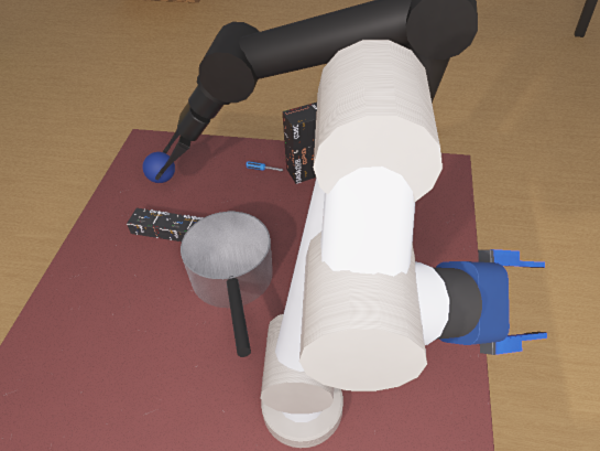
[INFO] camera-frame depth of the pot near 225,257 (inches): 43.7
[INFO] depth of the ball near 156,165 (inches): 43.5
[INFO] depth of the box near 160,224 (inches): 44.8
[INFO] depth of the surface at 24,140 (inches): 94.9
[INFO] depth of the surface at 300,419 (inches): 32.6
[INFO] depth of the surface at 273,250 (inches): 44.2
